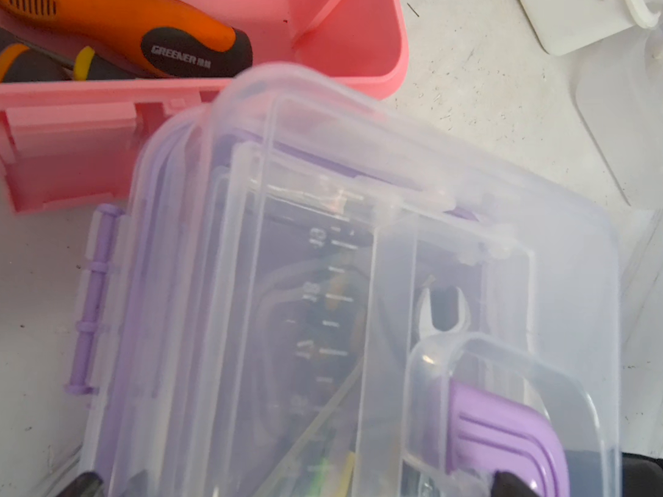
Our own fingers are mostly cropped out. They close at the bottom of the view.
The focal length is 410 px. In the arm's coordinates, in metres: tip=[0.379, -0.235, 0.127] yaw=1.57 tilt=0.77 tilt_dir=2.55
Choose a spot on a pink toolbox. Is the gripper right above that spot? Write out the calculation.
Pink toolbox: pixel (41, 124)
Spot straight below the gripper: (192, 414)
Error right in the picture ≈ -0.061 m
Error up in the picture ≈ 0.089 m
Picture right, in the arm's axes = (cos(yaw), sin(yaw)) = (cos(1.57), sin(1.57)) = (0.001, 1.000)
Picture up, in the arm's axes = (-sin(yaw), cos(yaw)) = (-1.000, 0.001)
Move = error right * picture right + error up * picture up = -0.061 * (0.001, 1.000) + 0.089 * (-1.000, 0.001) = (-0.089, -0.061) m
Target = tip + move = (0.379, -0.235) + (-0.089, -0.061) = (0.290, -0.296) m
Length of the move = sqrt((-0.089)^2 + (-0.061)^2) = 0.108 m
Lined up (within 0.02 m)? 0.108 >= 0.02, so no
